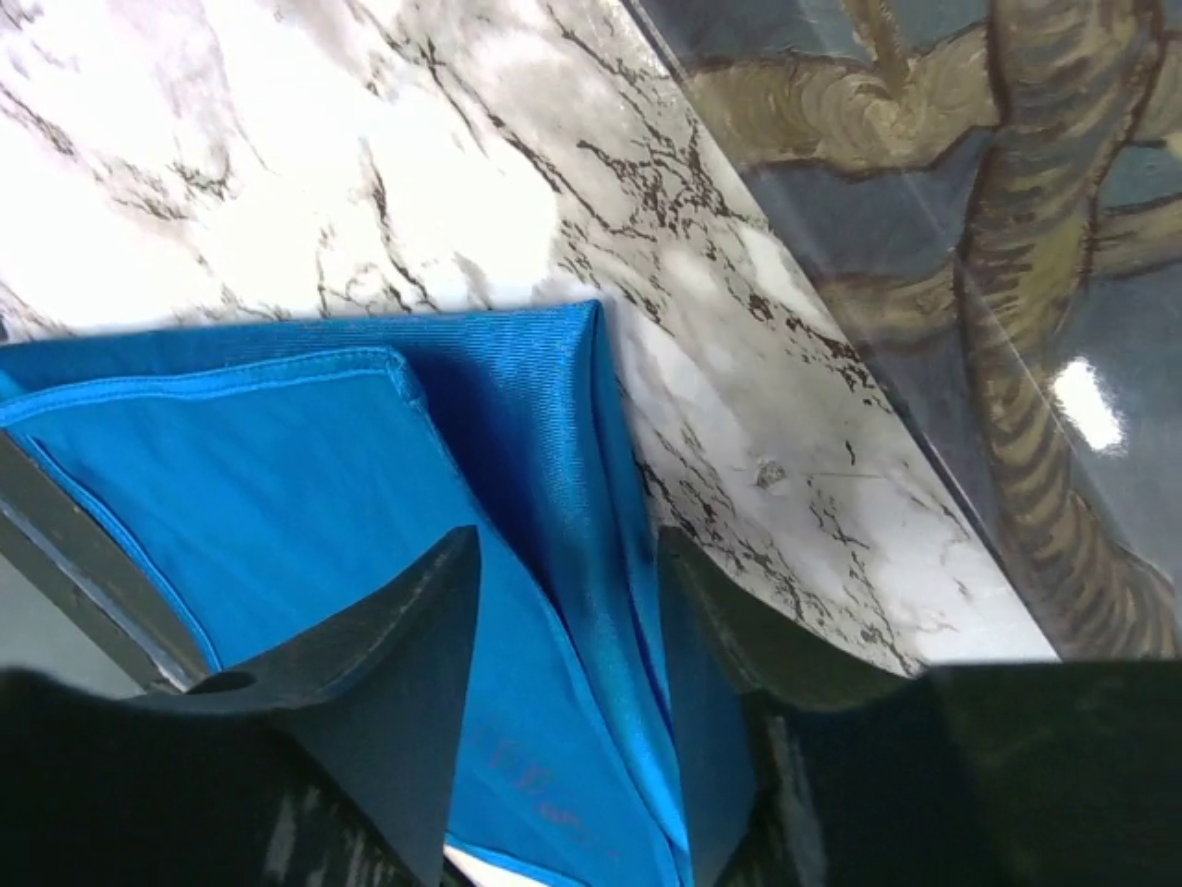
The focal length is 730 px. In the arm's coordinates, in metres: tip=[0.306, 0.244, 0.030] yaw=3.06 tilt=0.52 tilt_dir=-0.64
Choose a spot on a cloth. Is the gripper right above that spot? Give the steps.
Cloth: at (272, 466)
Where the gripper would land: (574, 532)
Gap right in the picture ≈ -0.099 m
Gap up in the picture ≈ -0.017 m, ignoring height (the point only appears above the landing spot because of the viewpoint)
Picture right, in the arm's axes = (cos(yaw), sin(yaw)) = (cos(3.06), sin(3.06)) = (-0.997, 0.082)
Picture up, in the arm's axes = (-sin(yaw), cos(yaw)) = (-0.082, -0.997)
Move = gap right · picture right + gap up · picture up = -0.099 · (-0.997, 0.082) + (-0.017) · (-0.082, -0.997) = (0.100, 0.009) m
Target = tip + move = (0.306, 0.244) + (0.100, 0.009) = (0.406, 0.253) m
Distance to move = √(0.100² + 0.009²) = 0.100 m
Lined up (within 0.02 m)? 0.100 ≥ 0.02, so no
